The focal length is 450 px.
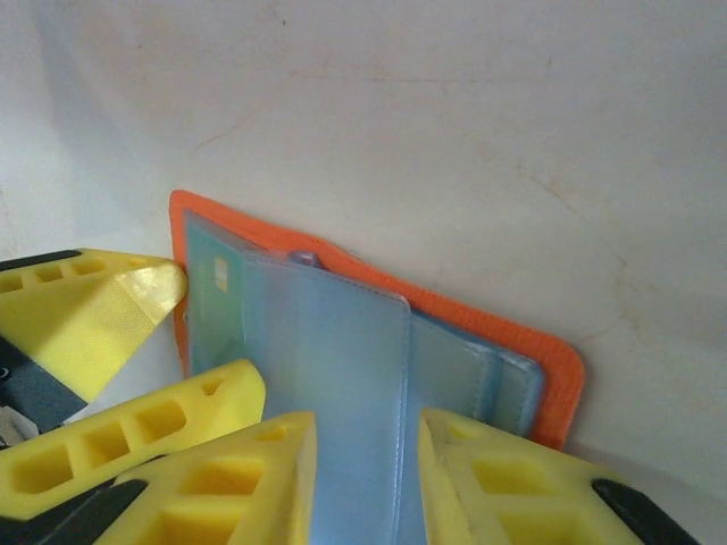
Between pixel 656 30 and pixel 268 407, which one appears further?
pixel 268 407

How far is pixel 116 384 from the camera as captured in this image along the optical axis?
267 millimetres

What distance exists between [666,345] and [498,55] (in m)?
0.06

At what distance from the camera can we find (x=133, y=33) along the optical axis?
0.16 metres

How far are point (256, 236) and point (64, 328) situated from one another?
0.08m

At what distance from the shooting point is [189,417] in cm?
10.7

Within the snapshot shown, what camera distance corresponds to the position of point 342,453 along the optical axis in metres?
0.13

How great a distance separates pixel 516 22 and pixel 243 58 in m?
0.08

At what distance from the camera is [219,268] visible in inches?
5.77

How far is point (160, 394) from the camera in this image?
11.0cm

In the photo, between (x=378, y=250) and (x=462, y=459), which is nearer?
(x=462, y=459)

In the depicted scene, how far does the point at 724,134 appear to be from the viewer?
2.56 inches

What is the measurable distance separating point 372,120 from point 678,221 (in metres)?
0.06

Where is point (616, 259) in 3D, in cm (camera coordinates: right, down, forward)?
(4.5, -0.2, 7.8)

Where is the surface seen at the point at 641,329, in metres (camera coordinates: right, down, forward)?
(0.050, 0.010, 0.079)

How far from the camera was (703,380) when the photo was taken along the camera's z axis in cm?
7.5

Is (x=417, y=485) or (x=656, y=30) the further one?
(x=417, y=485)

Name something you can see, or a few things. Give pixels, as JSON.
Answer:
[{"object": "clear pocket leaf", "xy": [352, 386]}]
